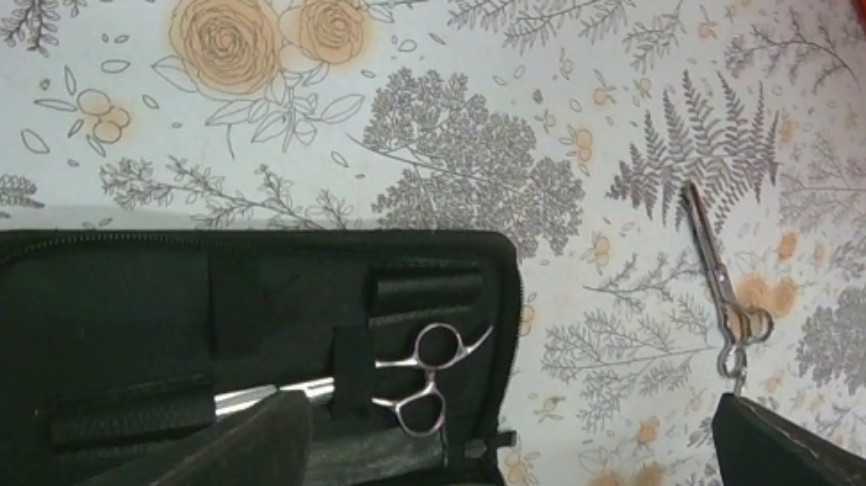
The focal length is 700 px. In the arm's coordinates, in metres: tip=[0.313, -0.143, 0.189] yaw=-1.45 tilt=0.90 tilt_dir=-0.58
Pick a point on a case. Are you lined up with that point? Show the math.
Case: pixel (107, 340)
Going straight down, the gripper lands at: (255, 294)
Error right in the image: about -0.053 m
Error up in the image: about -0.011 m
Image right, in the arm's axes = (cos(yaw), sin(yaw)) = (cos(-1.45), sin(-1.45)) = (0.121, -0.993)
Image up, in the arm's axes = (-sin(yaw), cos(yaw)) = (0.993, 0.121)
Move = error right * image right + error up * image up = -0.053 * (0.121, -0.993) + (-0.011) * (0.993, 0.121) = (-0.017, 0.051) m
New position = tip + move = (0.313, -0.143) + (-0.017, 0.051) = (0.296, -0.092) m
Length of the move = sqrt((-0.017)^2 + 0.051^2) = 0.054 m
Lined up (within 0.02 m)? 0.054 >= 0.02, so no
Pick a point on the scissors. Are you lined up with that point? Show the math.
Scissors: pixel (756, 323)
Going straight down, the gripper lands at: (255, 294)
Error right in the image: about 0.347 m
Error up in the image: about -0.061 m
Image right, in the arm's axes = (cos(yaw), sin(yaw)) = (cos(-1.45), sin(-1.45)) = (0.121, -0.993)
Image up, in the arm's axes = (-sin(yaw), cos(yaw)) = (0.993, 0.121)
Move = error right * image right + error up * image up = 0.347 * (0.121, -0.993) + (-0.061) * (0.993, 0.121) = (-0.019, -0.352) m
New position = tip + move = (0.313, -0.143) + (-0.019, -0.352) = (0.294, -0.495) m
Length of the move = sqrt((-0.019)^2 + (-0.352)^2) = 0.353 m
Lined up (within 0.02 m)? 0.353 >= 0.02, so no
